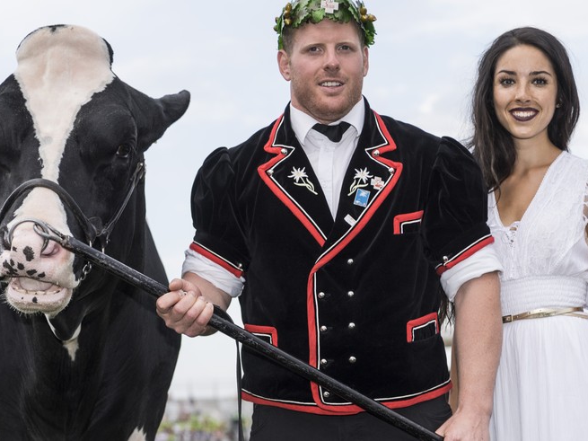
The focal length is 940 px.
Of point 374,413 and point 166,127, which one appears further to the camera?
point 166,127

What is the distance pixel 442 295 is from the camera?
427 centimetres

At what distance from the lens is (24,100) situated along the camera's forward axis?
353 centimetres

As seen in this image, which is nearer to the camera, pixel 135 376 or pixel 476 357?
pixel 476 357

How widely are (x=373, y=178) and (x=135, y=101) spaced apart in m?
1.07

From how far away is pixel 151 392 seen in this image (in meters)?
4.46

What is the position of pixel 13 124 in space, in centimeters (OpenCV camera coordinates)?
(-104, -36, 345)

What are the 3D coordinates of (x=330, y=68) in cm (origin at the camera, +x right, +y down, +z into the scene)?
(14, -59, 364)

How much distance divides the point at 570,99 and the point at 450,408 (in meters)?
1.53

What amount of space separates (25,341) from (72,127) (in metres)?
1.06

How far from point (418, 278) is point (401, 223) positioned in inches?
8.7

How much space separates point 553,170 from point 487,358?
1.11 metres

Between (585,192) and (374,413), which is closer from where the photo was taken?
(374,413)

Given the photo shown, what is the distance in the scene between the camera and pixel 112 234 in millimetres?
3754

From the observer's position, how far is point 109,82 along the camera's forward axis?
3.76 m

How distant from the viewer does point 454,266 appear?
138 inches

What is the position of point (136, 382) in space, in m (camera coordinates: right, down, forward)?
(-0.73, 0.75, 4.31)

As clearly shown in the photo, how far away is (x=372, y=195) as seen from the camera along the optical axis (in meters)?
3.59

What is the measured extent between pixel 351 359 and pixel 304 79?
1104 millimetres

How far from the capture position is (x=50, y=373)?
12.8 ft

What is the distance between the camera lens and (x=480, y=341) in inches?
135
